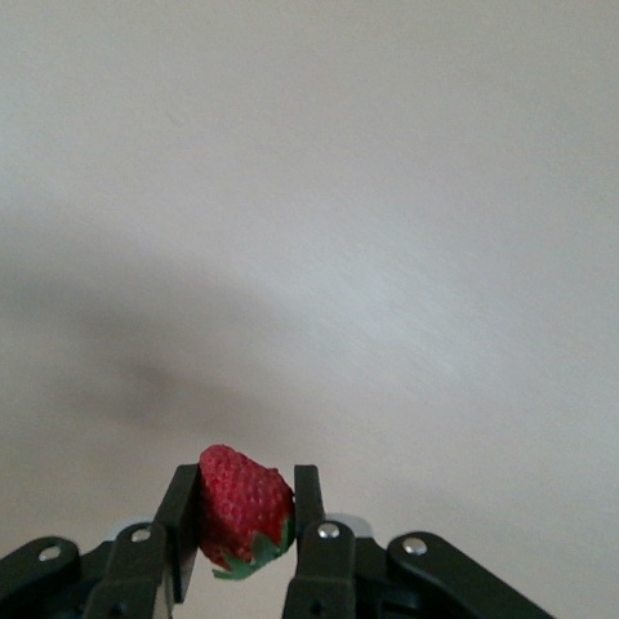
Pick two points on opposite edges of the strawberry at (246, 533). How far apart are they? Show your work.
Actual size: about 3.2 cm
Edge pixels: (246, 457), (246, 575)
Size in the image = 575 - 457 = 118 px
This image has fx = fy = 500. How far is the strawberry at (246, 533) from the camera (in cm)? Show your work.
Depth = focal length * actual size / size in the image = 500 * 3.2 / 118 = 13.6 cm
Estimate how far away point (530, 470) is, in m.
0.285
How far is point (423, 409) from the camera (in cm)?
28.1
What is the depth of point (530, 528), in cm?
28.6
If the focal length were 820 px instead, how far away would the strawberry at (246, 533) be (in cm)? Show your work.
Depth = focal length * actual size / size in the image = 820 * 3.2 / 118 = 22.2 cm
